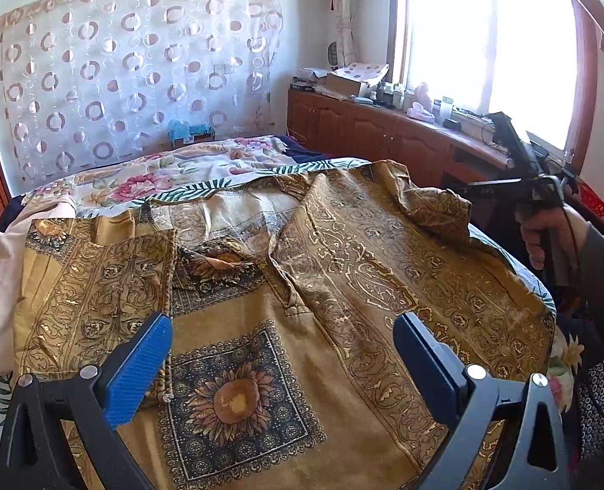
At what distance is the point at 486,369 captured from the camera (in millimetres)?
162

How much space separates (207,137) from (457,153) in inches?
60.67

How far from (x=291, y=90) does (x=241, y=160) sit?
1289 mm

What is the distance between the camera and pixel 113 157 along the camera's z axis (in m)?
1.450

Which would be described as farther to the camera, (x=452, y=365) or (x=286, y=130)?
(x=286, y=130)

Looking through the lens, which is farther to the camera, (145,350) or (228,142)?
(228,142)

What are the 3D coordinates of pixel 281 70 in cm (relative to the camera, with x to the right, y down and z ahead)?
(-14.5, -142.2, 182.8)

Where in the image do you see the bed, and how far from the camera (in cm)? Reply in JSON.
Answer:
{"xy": [219, 159], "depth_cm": 107.0}

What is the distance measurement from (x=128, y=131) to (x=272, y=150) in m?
1.109

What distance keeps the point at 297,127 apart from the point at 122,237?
6.784 feet

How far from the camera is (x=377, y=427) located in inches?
5.25

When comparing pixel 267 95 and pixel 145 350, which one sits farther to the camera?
pixel 267 95

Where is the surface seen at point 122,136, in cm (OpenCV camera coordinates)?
(-122.3, -75.7, 141.4)

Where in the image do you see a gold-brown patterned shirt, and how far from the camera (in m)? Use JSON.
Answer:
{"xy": [288, 298], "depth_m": 0.209}

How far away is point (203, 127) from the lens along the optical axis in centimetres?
167.8

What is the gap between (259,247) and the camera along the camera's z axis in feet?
0.876

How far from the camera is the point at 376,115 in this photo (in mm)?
1439

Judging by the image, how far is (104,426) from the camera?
3.8 centimetres

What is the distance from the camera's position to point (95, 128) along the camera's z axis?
1.260 metres
